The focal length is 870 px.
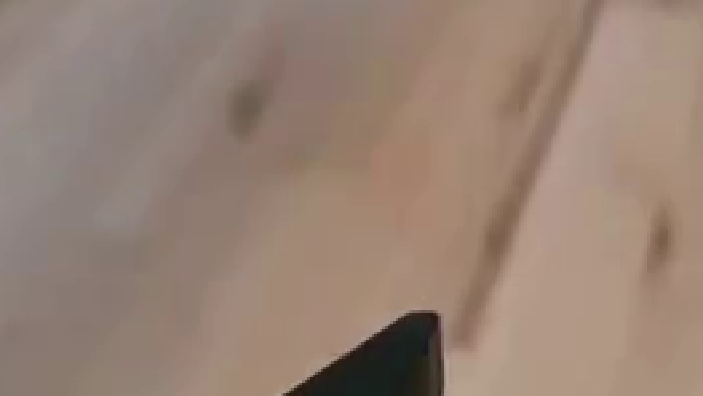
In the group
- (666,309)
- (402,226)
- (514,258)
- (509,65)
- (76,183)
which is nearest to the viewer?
(666,309)

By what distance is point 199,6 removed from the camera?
44.7 cm

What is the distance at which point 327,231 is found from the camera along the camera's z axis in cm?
33.3

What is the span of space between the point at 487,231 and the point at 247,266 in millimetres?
92

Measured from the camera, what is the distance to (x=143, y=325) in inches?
13.30

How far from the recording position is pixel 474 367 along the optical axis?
278mm

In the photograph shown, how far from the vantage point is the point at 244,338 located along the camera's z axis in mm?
318

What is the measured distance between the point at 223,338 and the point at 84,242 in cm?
8.7

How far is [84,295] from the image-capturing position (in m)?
0.36

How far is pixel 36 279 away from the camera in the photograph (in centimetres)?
37.1

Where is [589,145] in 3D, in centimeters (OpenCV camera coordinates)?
(8.9, -2.0, 31.4)

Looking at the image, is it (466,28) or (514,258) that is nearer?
(514,258)

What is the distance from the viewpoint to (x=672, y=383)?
250 mm

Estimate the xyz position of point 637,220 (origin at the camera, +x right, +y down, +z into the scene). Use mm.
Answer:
(99, 8, 288)

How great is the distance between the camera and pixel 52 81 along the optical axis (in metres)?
0.45

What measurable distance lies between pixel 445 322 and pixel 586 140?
0.290 feet

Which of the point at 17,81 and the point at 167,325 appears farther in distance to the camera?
the point at 17,81

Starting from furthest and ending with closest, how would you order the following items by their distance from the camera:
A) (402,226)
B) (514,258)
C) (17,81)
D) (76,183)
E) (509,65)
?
(17,81), (76,183), (509,65), (402,226), (514,258)

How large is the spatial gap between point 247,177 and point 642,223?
162 mm

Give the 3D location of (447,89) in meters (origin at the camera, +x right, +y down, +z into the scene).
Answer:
(0.040, -0.045, 0.357)

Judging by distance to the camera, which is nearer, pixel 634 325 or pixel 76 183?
pixel 634 325

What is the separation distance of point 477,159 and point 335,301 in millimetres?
75

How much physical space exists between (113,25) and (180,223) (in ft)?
0.48
